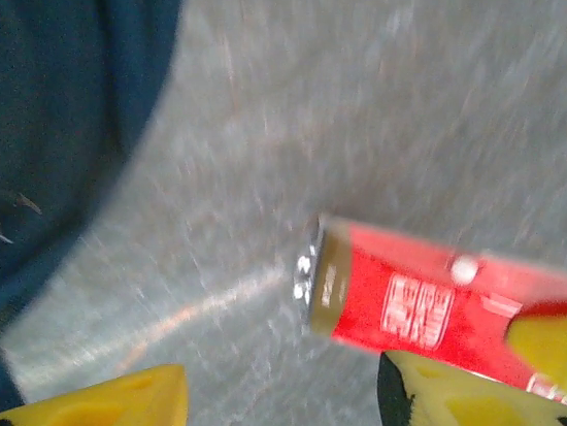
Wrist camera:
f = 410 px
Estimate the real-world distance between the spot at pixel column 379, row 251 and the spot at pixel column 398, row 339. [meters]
0.054 m
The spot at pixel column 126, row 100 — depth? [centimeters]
18.9 cm
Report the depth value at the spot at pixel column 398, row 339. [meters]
0.239 m
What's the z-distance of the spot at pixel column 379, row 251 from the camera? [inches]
9.5 in
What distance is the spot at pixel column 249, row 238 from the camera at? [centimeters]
24.1 cm
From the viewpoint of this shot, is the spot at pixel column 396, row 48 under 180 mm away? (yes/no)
no
